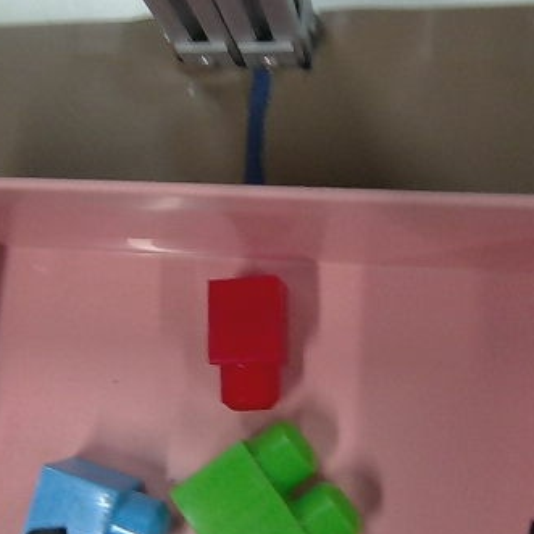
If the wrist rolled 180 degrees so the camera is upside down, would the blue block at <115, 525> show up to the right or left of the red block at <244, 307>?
Right
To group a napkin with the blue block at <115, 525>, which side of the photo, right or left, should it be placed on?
Left
